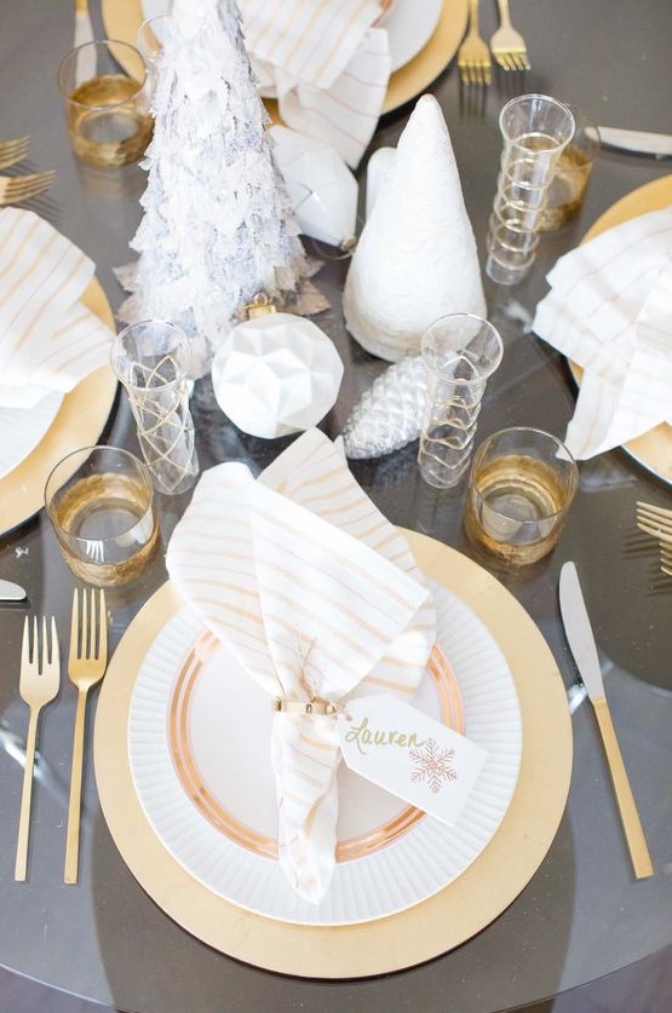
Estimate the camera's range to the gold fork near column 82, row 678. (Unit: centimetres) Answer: 123 cm
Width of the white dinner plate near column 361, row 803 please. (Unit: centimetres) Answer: 26 cm
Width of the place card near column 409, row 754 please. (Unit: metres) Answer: 0.06 m
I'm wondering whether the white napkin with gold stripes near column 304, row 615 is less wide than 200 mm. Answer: Yes
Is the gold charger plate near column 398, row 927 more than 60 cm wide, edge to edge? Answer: No
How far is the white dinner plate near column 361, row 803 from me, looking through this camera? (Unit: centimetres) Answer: 117 cm
